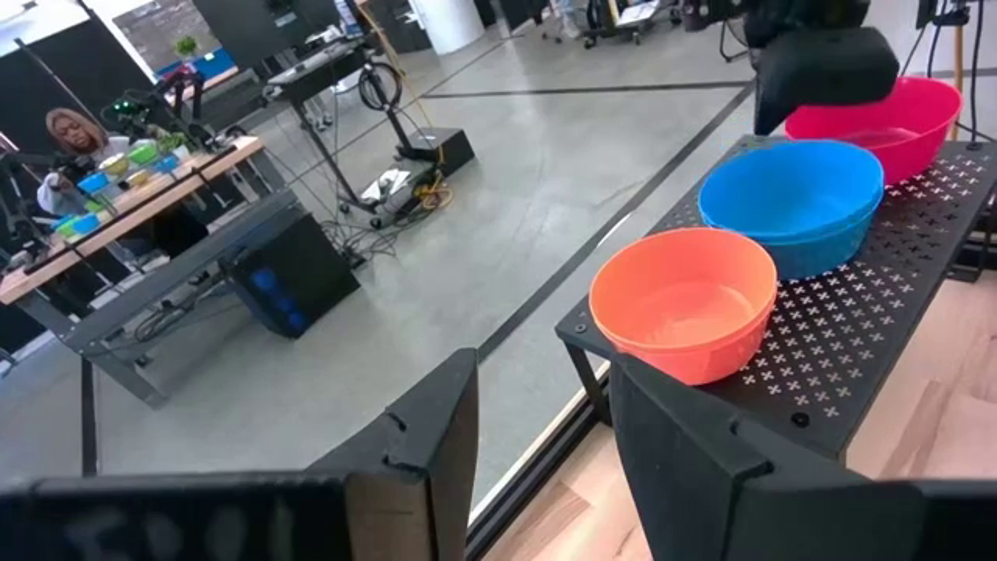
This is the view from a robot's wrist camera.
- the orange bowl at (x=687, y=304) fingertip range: 0.291 m
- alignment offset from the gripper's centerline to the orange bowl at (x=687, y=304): 0.125 m right and 0.085 m down
